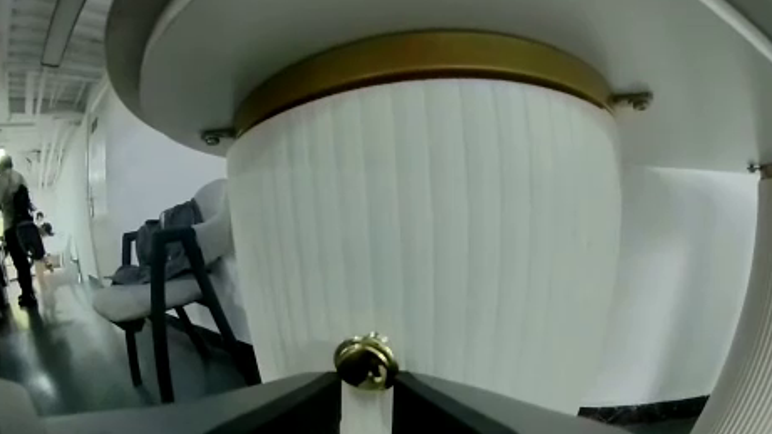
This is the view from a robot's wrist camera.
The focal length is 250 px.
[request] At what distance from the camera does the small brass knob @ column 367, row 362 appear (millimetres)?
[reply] 106 millimetres
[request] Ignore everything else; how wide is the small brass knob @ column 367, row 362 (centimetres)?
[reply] 2.8 centimetres
